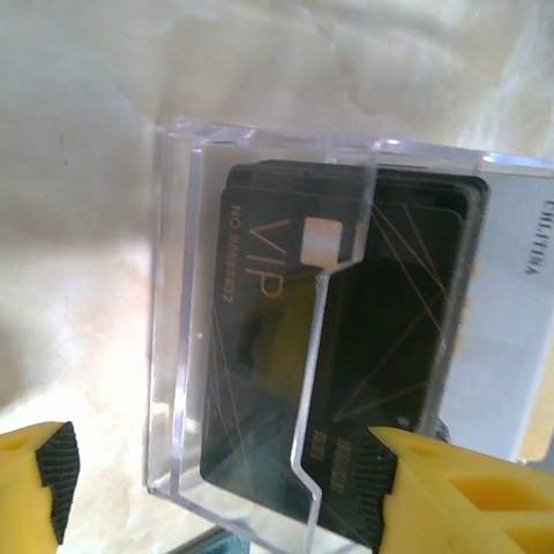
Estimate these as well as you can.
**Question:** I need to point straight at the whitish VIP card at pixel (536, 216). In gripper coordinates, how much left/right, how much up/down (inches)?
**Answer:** 3.0 inches right / 1.5 inches up

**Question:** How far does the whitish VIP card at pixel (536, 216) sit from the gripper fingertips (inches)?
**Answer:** 3.6 inches

